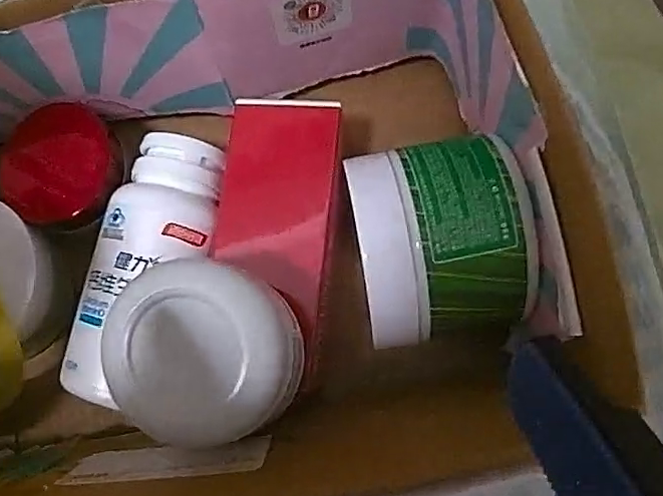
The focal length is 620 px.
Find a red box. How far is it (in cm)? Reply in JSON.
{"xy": [280, 183], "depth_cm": 21.6}
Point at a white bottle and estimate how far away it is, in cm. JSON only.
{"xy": [162, 215], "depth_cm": 21.9}
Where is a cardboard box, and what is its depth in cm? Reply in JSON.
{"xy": [391, 424], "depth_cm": 17.2}
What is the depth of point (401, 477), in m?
0.129
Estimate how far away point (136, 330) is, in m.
0.166
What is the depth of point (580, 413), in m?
0.079
